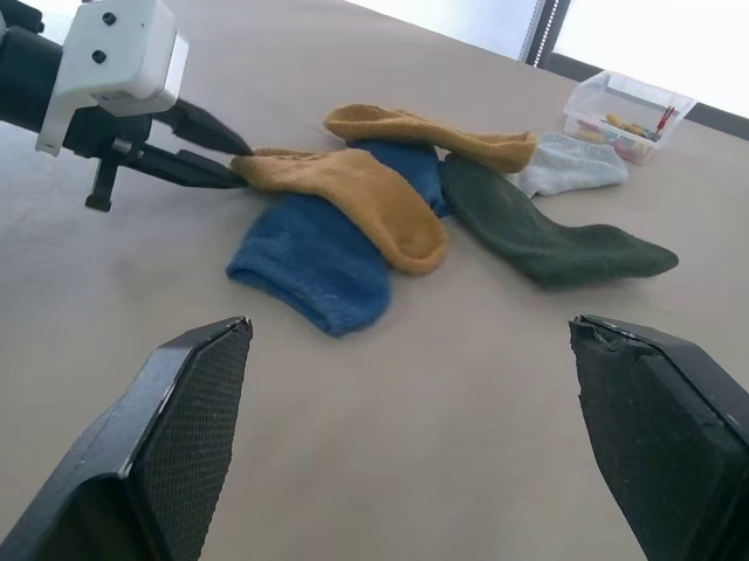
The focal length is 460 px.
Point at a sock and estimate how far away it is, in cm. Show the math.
Position in the image: (503, 152)
Endpoints: (326, 118), (530, 155)
Apparent span = sqrt((530 - 326)^2 + (155 - 118)^2) = 207 px
Physical span: about 16.6 cm
Depth = focal length * physical span / apparent span = 460 * 16.6 / 207 = 36.9 cm
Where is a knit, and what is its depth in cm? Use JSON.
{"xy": [370, 193], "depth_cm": 29.7}
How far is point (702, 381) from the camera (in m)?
0.067
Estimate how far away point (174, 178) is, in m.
0.297
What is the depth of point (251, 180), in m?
0.321
